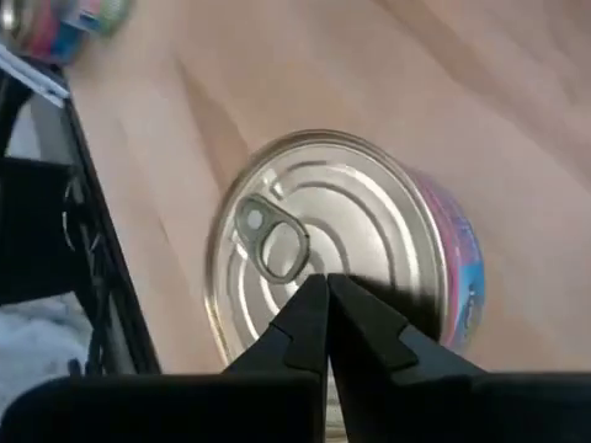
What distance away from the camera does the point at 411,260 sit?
3.86 inches

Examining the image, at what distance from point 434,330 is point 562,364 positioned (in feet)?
0.148

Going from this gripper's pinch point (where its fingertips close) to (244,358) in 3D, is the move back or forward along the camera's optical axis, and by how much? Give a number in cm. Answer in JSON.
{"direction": "back", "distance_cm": 4.7}

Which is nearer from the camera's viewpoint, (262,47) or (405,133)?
(405,133)

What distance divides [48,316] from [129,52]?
6.422 feet

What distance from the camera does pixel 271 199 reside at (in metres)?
0.122

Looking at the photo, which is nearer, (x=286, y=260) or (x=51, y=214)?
(x=286, y=260)

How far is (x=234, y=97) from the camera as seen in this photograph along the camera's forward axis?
0.684 ft

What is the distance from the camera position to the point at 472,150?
0.128 metres

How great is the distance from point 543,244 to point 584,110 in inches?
1.51

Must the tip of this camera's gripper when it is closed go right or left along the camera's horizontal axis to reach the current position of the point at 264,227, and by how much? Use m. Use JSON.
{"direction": "left", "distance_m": 0.019}

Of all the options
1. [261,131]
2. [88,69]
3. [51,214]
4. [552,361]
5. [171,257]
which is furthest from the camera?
[51,214]

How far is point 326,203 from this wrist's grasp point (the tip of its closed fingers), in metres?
0.024

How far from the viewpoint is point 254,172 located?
0.419 feet

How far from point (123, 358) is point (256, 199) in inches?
7.12

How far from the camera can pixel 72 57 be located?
1.186 feet

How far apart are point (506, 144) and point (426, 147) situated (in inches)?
1.00

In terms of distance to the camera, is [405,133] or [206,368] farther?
[206,368]

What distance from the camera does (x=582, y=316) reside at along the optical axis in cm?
10.6

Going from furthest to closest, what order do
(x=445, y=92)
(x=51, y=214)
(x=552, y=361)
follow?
(x=51, y=214) → (x=445, y=92) → (x=552, y=361)

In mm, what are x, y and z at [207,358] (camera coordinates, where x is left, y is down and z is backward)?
(46, 71, -207)

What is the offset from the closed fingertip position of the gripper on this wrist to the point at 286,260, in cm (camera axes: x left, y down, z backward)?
(1.3, -0.7, -0.8)

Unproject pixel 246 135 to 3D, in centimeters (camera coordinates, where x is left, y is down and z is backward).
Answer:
(2.4, -4.3, -20.0)

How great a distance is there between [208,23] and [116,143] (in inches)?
4.72

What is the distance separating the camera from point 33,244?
6.152 feet

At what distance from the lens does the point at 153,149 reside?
0.259 metres

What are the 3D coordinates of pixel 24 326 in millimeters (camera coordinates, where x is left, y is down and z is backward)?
(1210, 469, -1759)
